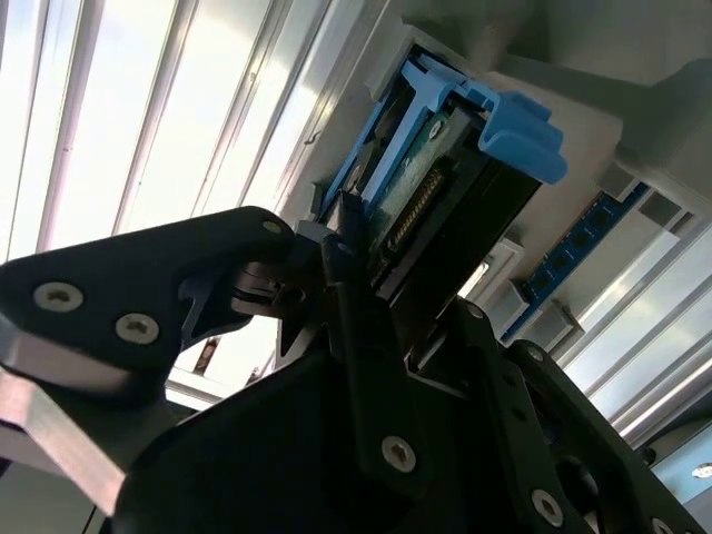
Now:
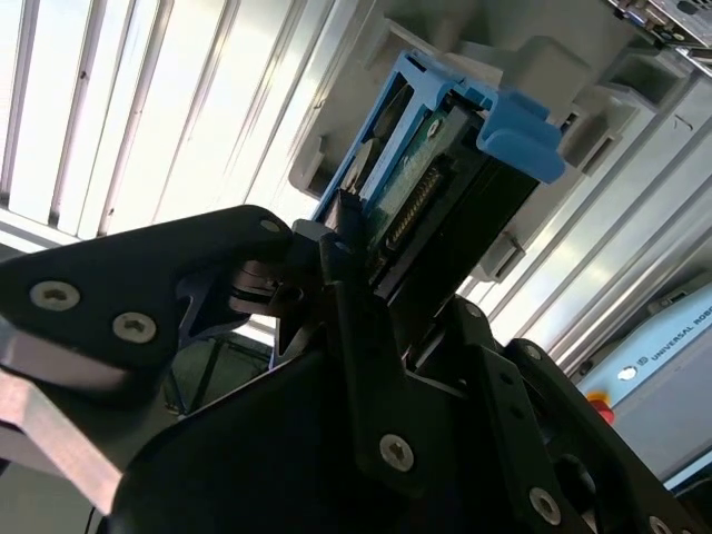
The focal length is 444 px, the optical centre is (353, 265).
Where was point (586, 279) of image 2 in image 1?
[653, 354]
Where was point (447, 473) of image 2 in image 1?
on the gripper
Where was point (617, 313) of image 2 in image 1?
[688, 391]
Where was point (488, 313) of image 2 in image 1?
hidden
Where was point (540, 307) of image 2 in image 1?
[591, 385]
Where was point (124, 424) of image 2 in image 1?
on the gripper
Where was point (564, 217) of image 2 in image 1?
[631, 281]
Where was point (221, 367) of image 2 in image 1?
hidden
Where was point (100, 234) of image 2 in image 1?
hidden
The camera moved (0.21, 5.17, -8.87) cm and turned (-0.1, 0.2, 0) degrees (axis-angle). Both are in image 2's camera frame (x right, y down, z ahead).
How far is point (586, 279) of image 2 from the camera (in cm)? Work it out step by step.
Match in image 1: (653, 354)
Lens distortion: small
Corrected for the turn = (653, 354) rotated by (0.1, -0.2, 0) degrees = (651, 353)
Disparity in y = 353 − 279 = 74 px
Pixels from centre = 353 − 265 = 88 px
Depth = (focal length × move down − pixels from centre × move ahead) / disparity = (444 × 5.17 − 88 × (-8.87)) / 74 = (2295.48 − (-780.56)) / 74 = 3076.04 / 74 = 41.6 cm
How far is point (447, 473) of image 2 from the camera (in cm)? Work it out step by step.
Match in image 1: it moves with the camera, so can't triangulate
Depth ≈ 7.4 cm
